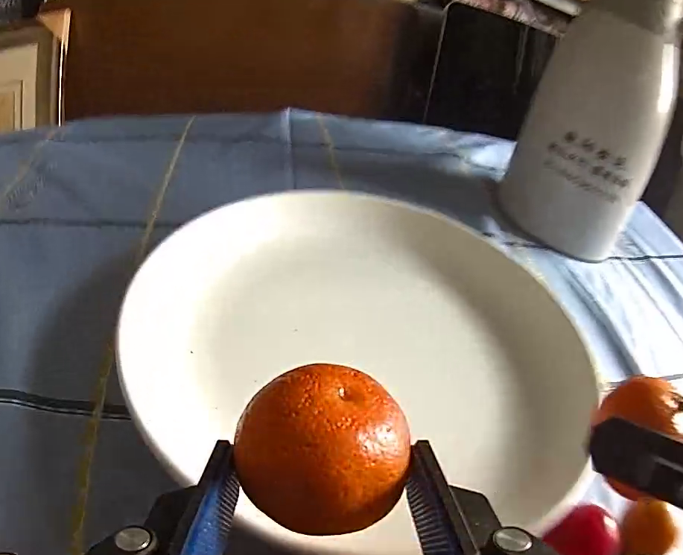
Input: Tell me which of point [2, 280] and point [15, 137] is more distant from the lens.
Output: point [15, 137]
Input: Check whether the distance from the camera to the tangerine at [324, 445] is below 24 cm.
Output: yep
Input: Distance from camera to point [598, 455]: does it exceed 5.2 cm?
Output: yep
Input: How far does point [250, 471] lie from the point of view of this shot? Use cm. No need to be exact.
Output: around 10 cm
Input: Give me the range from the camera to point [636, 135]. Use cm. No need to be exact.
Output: around 34 cm
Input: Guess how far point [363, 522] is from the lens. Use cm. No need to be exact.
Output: around 10 cm
